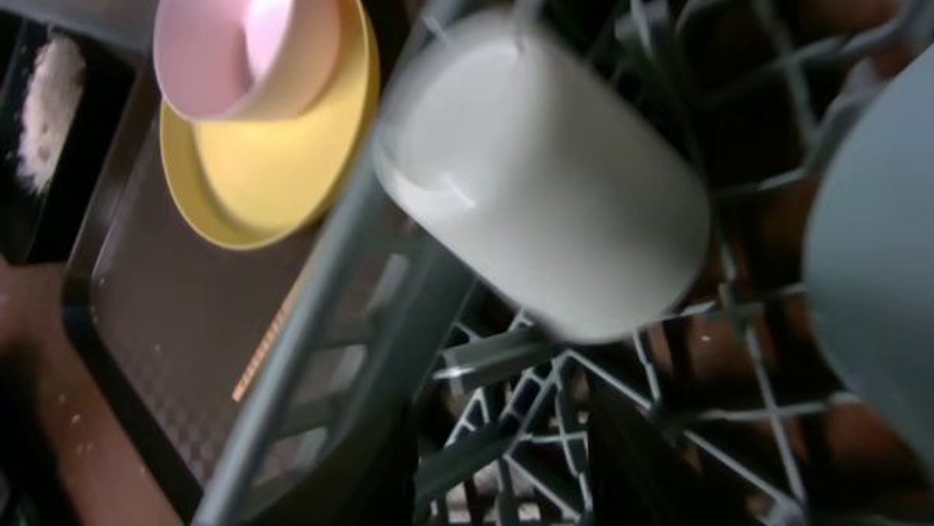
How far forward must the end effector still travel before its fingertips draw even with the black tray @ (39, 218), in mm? 279mm
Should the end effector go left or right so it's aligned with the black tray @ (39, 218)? Left
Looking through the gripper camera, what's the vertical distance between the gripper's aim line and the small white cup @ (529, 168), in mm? Up by 38mm
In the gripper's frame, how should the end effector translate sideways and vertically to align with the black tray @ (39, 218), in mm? Left by 346mm, down by 68mm
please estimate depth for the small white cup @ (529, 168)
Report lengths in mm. 117mm
